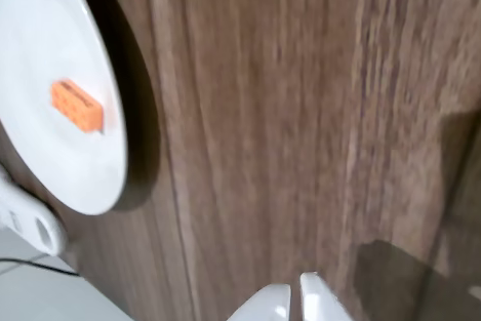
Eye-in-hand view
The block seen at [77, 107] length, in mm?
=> About 42 mm.
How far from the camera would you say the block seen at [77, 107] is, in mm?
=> About 221 mm.
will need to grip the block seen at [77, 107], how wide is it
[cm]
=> About 2.0 cm.
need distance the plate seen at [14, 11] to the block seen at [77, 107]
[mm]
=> About 94 mm.
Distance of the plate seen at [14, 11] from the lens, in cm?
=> About 24.7 cm.
